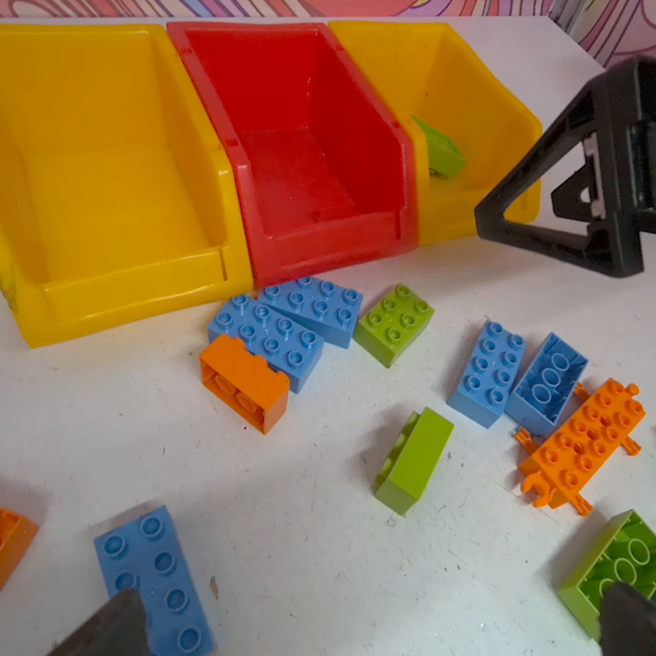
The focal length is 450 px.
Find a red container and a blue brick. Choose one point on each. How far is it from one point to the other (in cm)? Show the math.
Red container: pixel (319, 145), depth ≈ 39.6 cm
Blue brick: pixel (140, 553), depth ≈ 20.3 cm
Difference across the image ≈ 26.3 cm
Depth difference = 39.6 − 20.3 = 19.3 cm
Total distance = √(difference across the image² + depth difference²) = √(26.3² + 19.3²) = 32.6 cm
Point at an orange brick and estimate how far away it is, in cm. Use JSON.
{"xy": [238, 376], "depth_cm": 24.2}
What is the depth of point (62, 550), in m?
0.213
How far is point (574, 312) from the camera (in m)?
0.369
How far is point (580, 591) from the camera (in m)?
0.245
